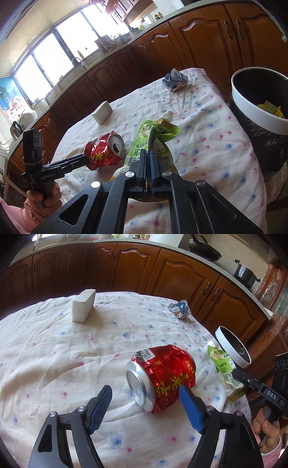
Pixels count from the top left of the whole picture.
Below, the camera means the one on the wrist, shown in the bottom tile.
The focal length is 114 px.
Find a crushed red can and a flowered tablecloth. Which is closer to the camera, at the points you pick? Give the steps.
Crushed red can: at (162, 378), depth ~ 12.4 cm
Flowered tablecloth: at (72, 351), depth ~ 17.4 cm
Compare the depths: 12.4 < 17.4
Answer: crushed red can
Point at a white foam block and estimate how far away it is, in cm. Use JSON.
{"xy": [84, 306], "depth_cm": 19.0}
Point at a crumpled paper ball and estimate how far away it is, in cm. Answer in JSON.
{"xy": [180, 308], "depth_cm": 34.2}
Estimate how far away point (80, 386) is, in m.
0.147
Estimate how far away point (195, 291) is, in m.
0.670
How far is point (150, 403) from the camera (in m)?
0.120
